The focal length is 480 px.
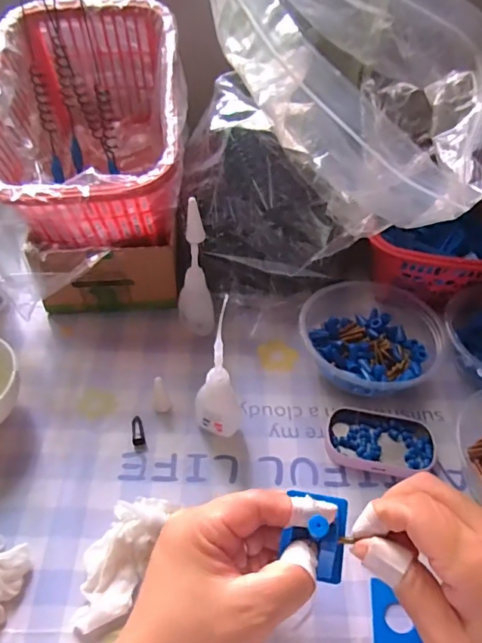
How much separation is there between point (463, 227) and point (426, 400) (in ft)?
0.65

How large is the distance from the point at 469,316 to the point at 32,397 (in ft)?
1.29

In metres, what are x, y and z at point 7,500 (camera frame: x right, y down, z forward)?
(-0.165, 0.127, 0.327)

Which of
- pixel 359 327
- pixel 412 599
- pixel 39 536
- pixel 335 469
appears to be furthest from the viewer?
pixel 359 327

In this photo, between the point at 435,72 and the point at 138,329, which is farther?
the point at 138,329

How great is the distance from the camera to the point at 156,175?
1.159ft

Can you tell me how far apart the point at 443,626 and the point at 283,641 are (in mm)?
101

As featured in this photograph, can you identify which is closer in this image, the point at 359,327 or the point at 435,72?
the point at 435,72

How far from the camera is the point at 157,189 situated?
0.36 metres

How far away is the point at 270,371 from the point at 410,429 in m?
0.12

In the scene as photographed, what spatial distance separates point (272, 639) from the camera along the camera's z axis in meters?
0.28

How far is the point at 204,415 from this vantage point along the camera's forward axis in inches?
14.25

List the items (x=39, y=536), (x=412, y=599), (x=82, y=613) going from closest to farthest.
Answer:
(x=412, y=599) < (x=82, y=613) < (x=39, y=536)

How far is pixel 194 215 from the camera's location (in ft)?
1.22

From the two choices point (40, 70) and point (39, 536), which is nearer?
point (39, 536)

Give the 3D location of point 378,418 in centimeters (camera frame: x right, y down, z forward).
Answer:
(10.9, 7.8, 38.1)

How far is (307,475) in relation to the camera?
1.153 ft

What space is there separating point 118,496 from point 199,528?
13.2 centimetres

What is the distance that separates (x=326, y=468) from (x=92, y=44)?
0.44 metres

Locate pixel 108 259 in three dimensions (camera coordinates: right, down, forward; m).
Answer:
(-0.112, -0.052, 0.407)

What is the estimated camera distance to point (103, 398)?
1.269 feet

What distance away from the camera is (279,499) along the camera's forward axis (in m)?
0.24

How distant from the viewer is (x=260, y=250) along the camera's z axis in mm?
411
